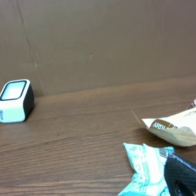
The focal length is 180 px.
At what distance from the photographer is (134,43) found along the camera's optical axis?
1.910 feet

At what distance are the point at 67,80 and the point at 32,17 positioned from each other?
23.1cm

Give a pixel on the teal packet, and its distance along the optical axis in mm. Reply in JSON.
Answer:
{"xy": [145, 164], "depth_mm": 275}

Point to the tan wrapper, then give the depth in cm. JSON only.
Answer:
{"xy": [189, 122], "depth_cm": 29.8}

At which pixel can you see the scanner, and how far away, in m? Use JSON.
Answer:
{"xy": [15, 102], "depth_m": 0.470}

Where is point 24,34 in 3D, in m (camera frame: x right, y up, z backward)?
(-0.237, 0.206, -0.542)

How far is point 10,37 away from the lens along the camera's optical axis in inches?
21.37

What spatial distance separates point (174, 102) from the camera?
0.49m

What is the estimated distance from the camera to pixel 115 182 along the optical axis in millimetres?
287

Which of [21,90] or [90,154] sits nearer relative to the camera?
[90,154]

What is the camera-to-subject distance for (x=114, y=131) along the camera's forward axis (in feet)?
1.32

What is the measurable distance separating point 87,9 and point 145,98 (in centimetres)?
31.5

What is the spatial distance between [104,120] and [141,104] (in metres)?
0.12

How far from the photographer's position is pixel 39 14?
52.1 cm

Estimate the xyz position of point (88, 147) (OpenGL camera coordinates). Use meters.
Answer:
(-0.019, -0.103, -0.365)

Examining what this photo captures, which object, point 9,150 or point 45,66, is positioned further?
point 45,66

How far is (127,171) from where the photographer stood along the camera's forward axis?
30.3 cm

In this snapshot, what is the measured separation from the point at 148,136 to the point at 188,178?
0.31 m

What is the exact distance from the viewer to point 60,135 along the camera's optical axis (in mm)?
411
